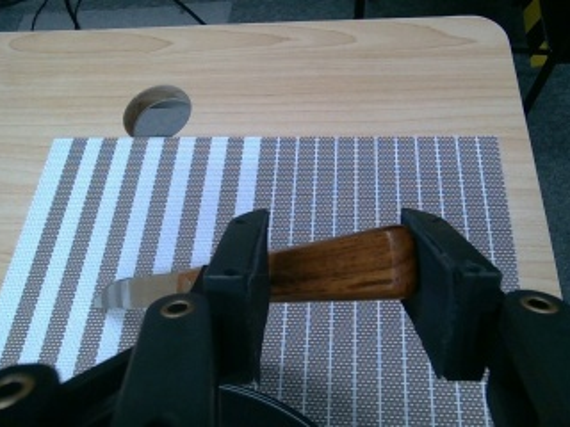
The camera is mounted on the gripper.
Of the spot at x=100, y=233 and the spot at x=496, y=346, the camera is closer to the spot at x=496, y=346.
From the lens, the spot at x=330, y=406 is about 19.3 cm away.
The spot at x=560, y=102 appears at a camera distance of 101.1 cm.
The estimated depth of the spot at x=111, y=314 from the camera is 22.7 cm.
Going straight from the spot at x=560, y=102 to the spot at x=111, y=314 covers 121.0 cm.
